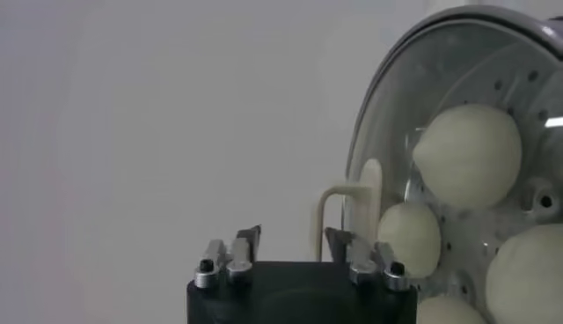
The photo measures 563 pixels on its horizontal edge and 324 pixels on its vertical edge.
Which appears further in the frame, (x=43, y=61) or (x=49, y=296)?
(x=49, y=296)

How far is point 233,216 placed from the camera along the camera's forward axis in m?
0.496

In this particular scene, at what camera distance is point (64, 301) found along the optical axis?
1.632 ft

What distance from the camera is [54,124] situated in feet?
1.521

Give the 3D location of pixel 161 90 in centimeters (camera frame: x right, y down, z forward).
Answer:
(-19.5, -11.7, 46.3)

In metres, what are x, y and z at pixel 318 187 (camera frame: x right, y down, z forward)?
(0.060, 0.042, 0.497)

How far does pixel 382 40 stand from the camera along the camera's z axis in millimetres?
462

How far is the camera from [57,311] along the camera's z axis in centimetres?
49.8

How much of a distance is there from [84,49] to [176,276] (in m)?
0.396

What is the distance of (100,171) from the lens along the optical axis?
48.3cm

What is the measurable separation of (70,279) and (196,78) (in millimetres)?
408

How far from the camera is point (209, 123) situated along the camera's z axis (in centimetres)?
47.7

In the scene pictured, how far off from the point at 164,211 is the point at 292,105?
281 millimetres

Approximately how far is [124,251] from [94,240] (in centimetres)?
5.4

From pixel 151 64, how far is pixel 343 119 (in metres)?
0.318

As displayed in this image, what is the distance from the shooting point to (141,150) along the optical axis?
0.484 m

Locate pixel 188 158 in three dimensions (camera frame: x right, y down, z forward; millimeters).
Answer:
(-159, -7, 487)

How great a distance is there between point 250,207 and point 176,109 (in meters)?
0.203

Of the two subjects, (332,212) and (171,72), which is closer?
(171,72)

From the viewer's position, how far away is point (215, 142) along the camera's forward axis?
1.587 feet

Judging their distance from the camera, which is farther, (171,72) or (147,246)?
(147,246)
